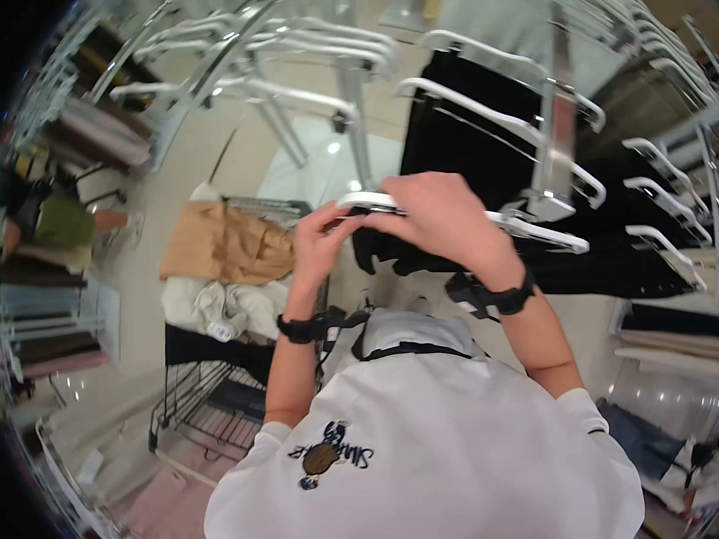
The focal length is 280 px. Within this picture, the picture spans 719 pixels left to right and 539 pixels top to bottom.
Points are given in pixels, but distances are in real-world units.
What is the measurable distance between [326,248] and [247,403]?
0.76 meters

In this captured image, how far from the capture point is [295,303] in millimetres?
374

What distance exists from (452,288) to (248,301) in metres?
0.59

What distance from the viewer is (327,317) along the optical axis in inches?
15.81

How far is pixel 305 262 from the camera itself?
363 mm

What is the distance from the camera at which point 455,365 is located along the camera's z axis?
1.145ft

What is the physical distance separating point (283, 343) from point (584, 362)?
281.5cm

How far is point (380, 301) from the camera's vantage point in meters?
1.47

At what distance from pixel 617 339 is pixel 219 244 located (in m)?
2.14

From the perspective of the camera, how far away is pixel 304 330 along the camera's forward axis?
1.271ft

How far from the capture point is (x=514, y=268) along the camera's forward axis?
0.25 meters

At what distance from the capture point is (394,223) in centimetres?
29.3

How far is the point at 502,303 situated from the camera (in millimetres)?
268

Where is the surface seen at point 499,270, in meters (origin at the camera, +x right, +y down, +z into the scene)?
(0.138, 0.000, 0.250)

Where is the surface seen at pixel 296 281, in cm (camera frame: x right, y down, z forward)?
(-8.5, 1.6, 37.0)

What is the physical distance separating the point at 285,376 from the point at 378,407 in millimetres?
173

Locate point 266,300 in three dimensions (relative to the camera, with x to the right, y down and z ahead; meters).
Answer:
(-0.260, 0.082, 0.738)
